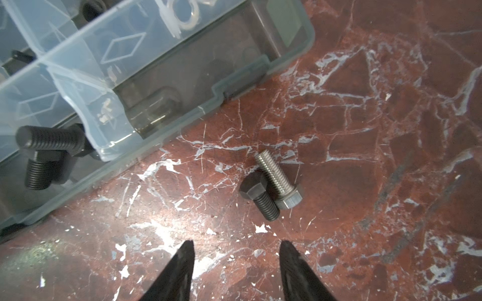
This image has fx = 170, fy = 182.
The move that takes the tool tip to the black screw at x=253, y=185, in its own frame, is 0.7 inches right, 0.0 inches up and 2.1 inches forward.
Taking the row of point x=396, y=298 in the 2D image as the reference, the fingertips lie above it.
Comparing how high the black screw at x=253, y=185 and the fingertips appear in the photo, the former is higher.
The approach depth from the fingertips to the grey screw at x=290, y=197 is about 1.9 inches.
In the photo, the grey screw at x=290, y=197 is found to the right of the gripper.
